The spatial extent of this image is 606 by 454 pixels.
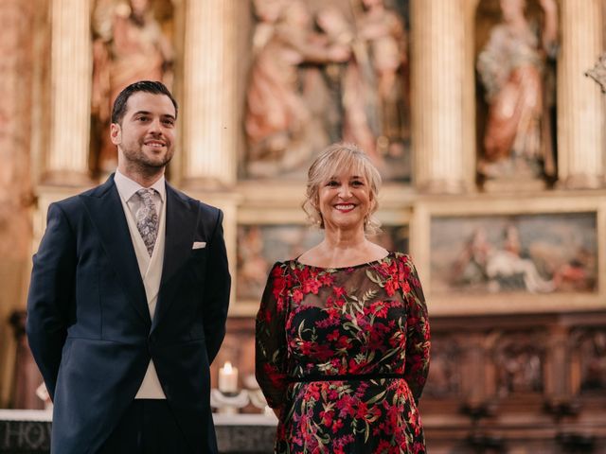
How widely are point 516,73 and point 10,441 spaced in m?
7.08

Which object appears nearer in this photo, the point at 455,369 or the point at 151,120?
the point at 151,120

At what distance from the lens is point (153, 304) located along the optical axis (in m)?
3.38

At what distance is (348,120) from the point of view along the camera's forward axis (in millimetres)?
11164

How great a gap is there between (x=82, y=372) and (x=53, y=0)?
835 centimetres

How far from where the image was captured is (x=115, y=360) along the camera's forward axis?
330 cm

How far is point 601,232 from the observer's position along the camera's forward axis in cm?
1021

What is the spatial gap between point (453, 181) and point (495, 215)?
21.3 inches

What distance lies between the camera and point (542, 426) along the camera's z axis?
9602 millimetres

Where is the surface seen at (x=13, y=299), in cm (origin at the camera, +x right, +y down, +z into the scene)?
(-285, 71, 1066)

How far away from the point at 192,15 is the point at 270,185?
1918 millimetres

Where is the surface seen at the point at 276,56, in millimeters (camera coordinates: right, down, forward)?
(-282, -1785, 11297)

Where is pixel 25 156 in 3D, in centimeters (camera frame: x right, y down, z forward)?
(-281, -71, 1093)

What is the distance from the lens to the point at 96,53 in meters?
11.1

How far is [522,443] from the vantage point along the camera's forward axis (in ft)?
31.5

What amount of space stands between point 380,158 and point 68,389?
806 centimetres

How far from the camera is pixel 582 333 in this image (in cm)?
975

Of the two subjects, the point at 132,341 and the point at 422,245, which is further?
the point at 422,245

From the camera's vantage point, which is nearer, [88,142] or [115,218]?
[115,218]

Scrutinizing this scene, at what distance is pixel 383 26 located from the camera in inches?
442

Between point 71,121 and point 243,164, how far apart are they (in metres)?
1.81
